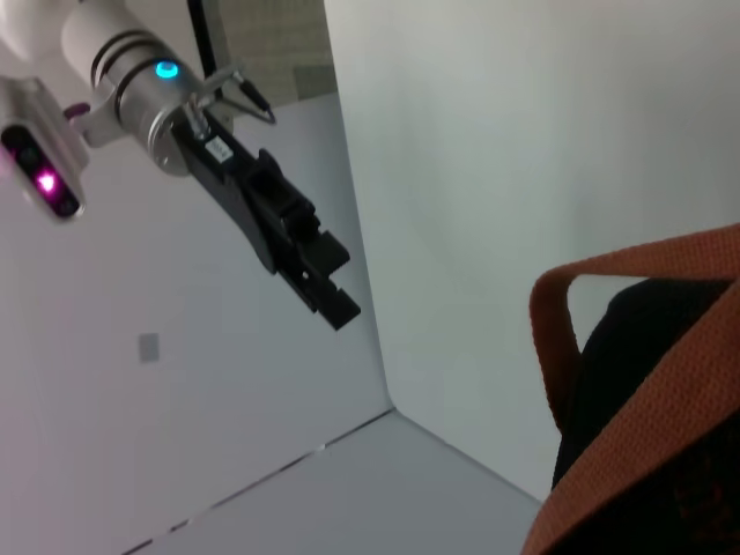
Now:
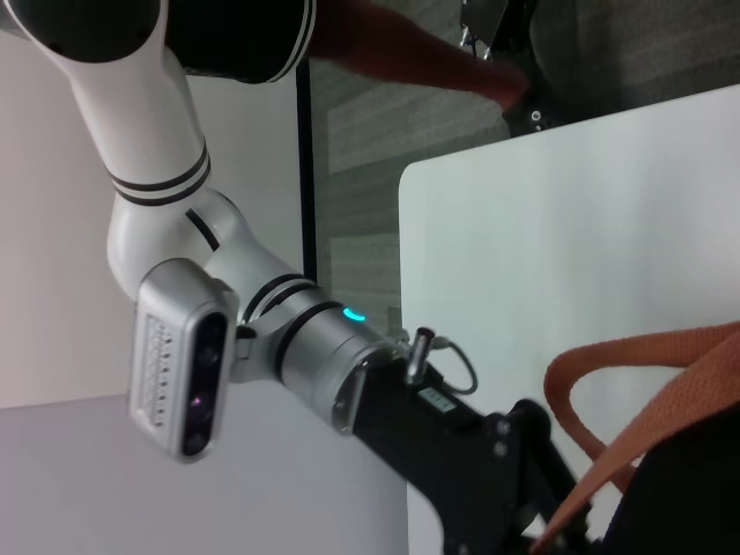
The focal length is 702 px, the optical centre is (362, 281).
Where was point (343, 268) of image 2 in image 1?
[238, 35]
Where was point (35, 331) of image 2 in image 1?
out of view
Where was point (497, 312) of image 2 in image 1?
[422, 19]
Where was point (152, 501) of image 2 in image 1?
[138, 244]
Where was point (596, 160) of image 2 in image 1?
out of view
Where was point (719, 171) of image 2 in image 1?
out of view
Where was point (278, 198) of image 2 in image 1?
out of view
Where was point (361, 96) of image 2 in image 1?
out of view
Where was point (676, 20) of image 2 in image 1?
out of view
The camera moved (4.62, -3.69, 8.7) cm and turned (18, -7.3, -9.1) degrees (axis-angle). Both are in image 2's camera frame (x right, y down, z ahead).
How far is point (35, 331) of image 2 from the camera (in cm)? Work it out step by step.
In image 1: out of view, so can't triangulate
Estimated depth ≈ 238.7 cm
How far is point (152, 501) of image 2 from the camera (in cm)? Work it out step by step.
In image 1: (138, 244)
Lens distortion: small
Without the rotation = (138, 244) rotated by (-18, 7.3, 9.1) degrees = (220, 437)
Parallax in x = 220 - 152 = 68 px
Pixels from centre = 220 - 362 = -142 px
Depth = (focal length · move right - pixels from centre · move ahead) / parallax = (702 · 4.62 - (-142) · 8.7) / 68 = (3243.24 - (-1235.4)) / 68 = 4478.64 / 68 = 65.9 cm
